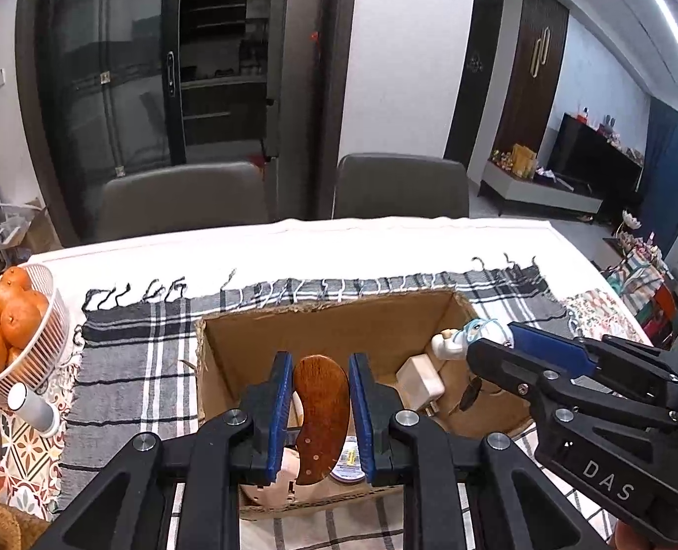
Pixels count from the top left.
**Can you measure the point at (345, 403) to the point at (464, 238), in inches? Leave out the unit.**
24.2

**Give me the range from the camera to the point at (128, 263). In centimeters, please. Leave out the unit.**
46.0

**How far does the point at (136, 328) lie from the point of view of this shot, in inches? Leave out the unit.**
14.3

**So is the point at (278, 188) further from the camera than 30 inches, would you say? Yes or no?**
yes

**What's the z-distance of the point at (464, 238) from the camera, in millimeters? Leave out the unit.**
642

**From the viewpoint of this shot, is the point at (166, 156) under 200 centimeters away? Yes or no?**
yes

